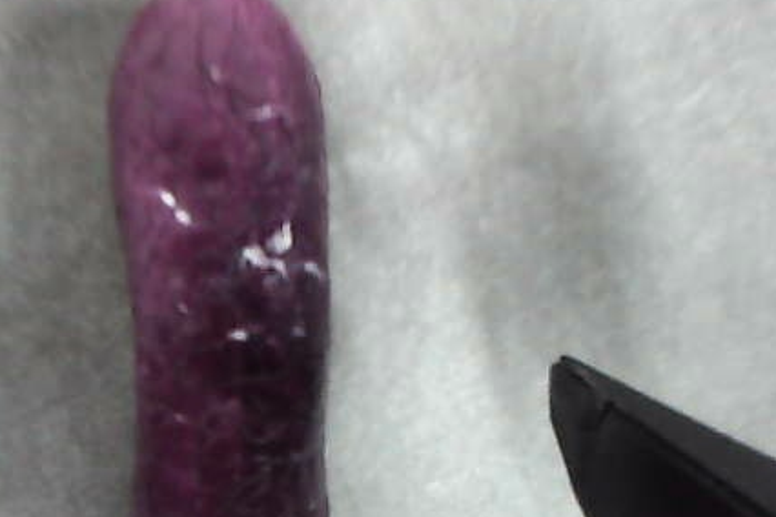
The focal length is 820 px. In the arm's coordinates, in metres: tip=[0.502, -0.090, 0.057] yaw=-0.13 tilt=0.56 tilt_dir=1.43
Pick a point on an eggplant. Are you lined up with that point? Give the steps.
Eggplant: at (226, 332)
Spot straight below the gripper: (273, 388)
Offset right in the image ≈ -0.007 m
Offset up in the image ≈ 0.009 m
Image right, in the arm's axes = (cos(yaw), sin(yaw)) = (cos(-0.13), sin(-0.13)) = (0.992, -0.130)
Image up, in the arm's axes = (-sin(yaw), cos(yaw)) = (0.130, 0.992)
Move = offset right × image right + offset up × image up = -0.007 × (0.992, -0.130) + 0.009 × (0.130, 0.992) = (-0.006, 0.010) m
Goal = tip + move = (0.502, -0.090) + (-0.006, 0.010) = (0.496, -0.080) m
Length of the move = √((-0.006)² + 0.010²) = 0.012 m
Lined up (within 0.02 m)? 0.012 < 0.02, so yes
